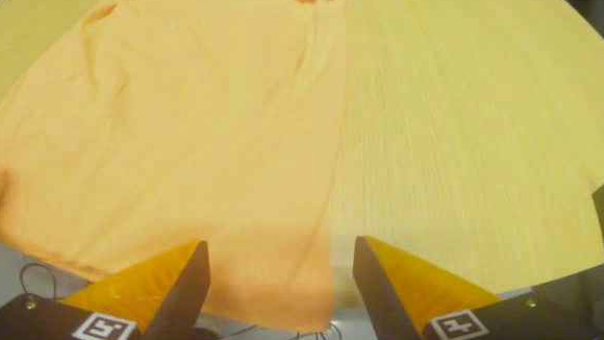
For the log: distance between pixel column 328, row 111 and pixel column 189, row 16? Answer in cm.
Straight line: 21.8 cm.
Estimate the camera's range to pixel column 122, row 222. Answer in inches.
7.8 in, roughly.
